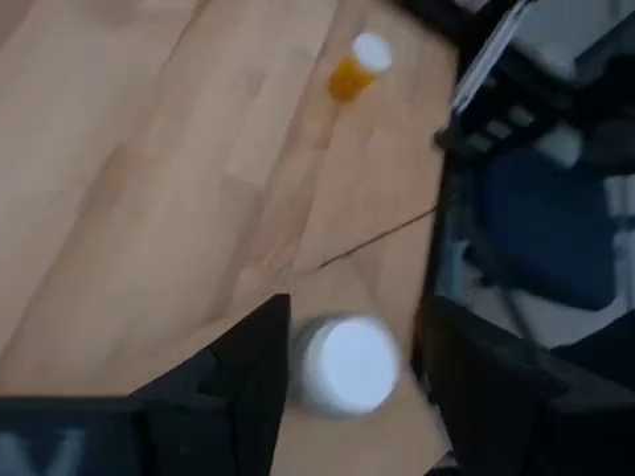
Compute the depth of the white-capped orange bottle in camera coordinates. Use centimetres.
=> Along the camera's viewing axis, the white-capped orange bottle is 44.8 cm out.
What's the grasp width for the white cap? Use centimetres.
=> Width-wise, the white cap comes in at 5.5 cm.
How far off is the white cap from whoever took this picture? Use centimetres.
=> From the viewpoint of this photo, the white cap is 23.0 cm away.
